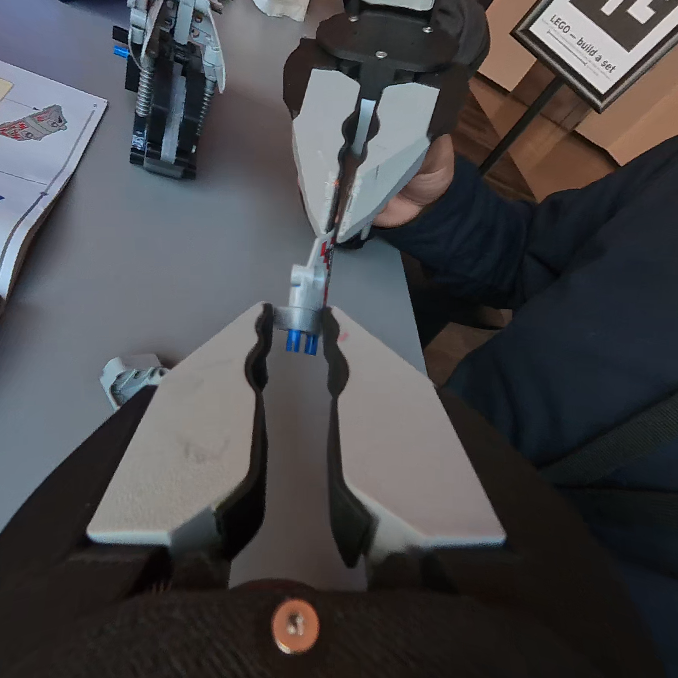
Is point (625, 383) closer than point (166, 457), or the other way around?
point (166, 457)

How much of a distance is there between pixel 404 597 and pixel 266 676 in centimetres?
1.9

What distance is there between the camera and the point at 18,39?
264 mm

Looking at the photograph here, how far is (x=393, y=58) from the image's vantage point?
204 mm

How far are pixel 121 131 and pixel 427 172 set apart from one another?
0.672ft

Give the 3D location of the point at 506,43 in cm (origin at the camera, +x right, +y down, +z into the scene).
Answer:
(173.6, -314.2, 455.1)

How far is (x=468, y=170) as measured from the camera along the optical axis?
12.64 inches

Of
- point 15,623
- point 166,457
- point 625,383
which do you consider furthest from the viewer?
point 625,383

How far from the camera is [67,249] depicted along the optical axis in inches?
7.34

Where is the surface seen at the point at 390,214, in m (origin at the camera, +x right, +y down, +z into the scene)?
(0.033, -0.087, 0.287)

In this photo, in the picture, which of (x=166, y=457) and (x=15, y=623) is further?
(x=166, y=457)

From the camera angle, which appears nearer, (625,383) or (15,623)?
(15,623)

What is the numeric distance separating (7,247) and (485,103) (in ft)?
17.493

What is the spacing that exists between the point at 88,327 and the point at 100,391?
0.107ft

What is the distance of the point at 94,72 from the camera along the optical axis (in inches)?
11.17

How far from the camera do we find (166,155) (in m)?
0.223

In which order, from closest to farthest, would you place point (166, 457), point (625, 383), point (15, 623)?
point (15, 623), point (166, 457), point (625, 383)

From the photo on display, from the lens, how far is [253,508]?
7.3cm

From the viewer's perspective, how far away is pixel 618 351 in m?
0.241

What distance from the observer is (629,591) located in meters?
0.191

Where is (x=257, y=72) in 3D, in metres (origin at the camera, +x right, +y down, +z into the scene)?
(-0.090, -0.285, 0.428)

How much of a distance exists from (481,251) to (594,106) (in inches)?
27.63

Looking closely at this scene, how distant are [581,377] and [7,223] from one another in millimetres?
305
